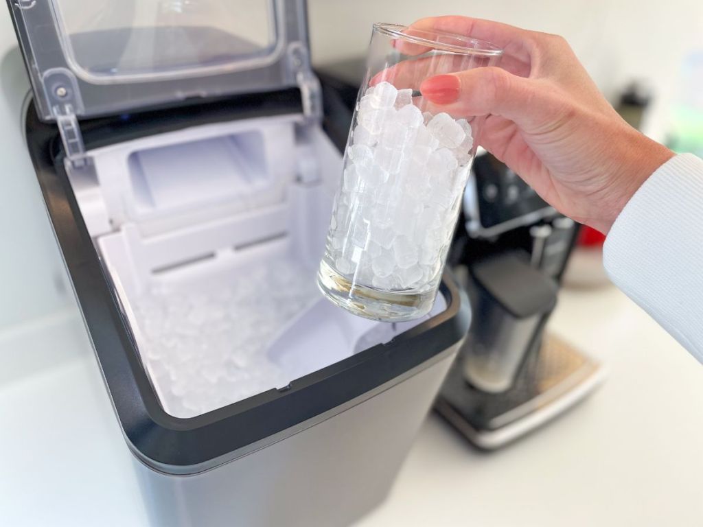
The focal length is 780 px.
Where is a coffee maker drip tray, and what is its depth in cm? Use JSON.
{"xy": [523, 398], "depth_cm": 81.5}
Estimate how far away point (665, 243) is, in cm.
57.1
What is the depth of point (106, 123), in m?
0.646
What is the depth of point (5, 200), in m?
0.715
